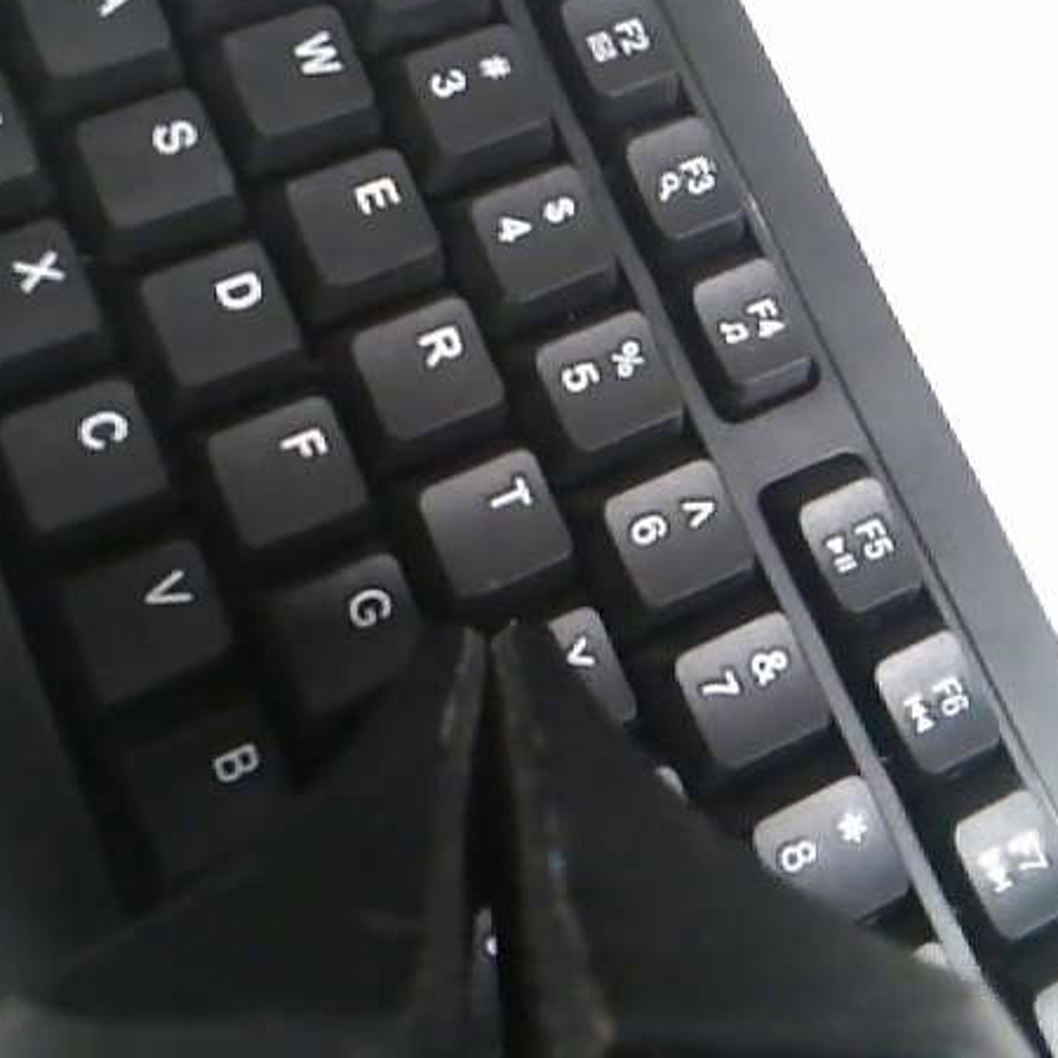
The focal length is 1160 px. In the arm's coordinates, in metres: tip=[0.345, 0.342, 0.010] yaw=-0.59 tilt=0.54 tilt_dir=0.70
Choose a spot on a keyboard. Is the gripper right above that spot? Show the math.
Keyboard: pixel (224, 311)
Where the gripper would land: (479, 767)
Error right in the picture ~ -0.029 m
Error up in the picture ~ 0.049 m
Picture right, in the arm's axes = (cos(yaw), sin(yaw)) = (cos(-0.59), sin(-0.59)) = (0.831, -0.556)
Picture up, in the arm's axes = (-sin(yaw), cos(yaw)) = (0.556, 0.831)
Move = error right * picture right + error up * picture up = -0.029 * (0.831, -0.556) + 0.049 * (0.556, 0.831) = (0.003, 0.057) m
New position = tip + move = (0.345, 0.342) + (0.003, 0.057) = (0.348, 0.399) m
Distance to move = sqrt(0.003**2 + 0.057**2) = 0.057 m
Lined up (within 0.02 m)? 0.057 >= 0.02, so no
